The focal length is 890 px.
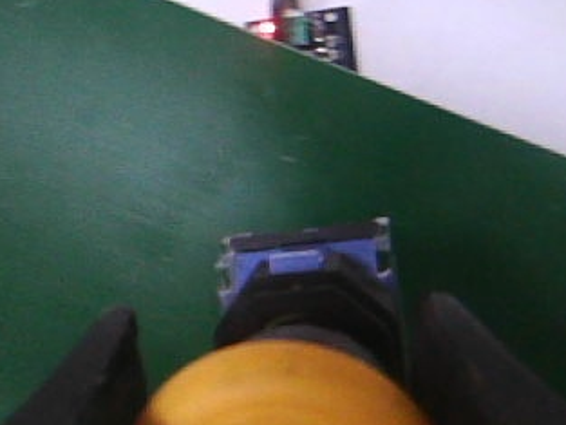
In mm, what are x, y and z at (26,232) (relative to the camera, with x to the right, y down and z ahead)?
(-68, 5, 236)

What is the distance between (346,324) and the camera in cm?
11.2

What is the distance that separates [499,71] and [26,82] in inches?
5.95

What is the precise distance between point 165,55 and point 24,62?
0.124 feet

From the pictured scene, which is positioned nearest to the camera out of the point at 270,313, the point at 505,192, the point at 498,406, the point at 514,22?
the point at 498,406

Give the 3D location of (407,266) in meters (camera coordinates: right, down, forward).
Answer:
(0.032, 0.014, 0.228)

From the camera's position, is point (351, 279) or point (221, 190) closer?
point (351, 279)

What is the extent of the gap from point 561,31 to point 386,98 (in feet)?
0.315

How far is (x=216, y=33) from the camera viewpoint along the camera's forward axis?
22.5cm

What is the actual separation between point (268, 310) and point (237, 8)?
197 mm

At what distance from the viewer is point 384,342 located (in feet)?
0.372

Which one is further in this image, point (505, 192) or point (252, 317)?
point (505, 192)

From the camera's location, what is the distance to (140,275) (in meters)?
0.234

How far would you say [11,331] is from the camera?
23.9cm

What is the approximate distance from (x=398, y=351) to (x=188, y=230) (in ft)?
0.406

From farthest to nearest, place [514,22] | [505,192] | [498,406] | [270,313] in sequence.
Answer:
[514,22] > [505,192] > [270,313] > [498,406]

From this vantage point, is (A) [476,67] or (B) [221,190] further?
(A) [476,67]

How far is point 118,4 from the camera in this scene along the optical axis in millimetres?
226

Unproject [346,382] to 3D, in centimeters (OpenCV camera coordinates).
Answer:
(0.6, 1.7, 9.0)

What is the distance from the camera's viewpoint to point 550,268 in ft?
0.739

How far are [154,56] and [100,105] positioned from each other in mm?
19

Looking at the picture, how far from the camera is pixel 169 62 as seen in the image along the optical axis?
0.227m

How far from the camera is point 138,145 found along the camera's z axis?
0.756 ft
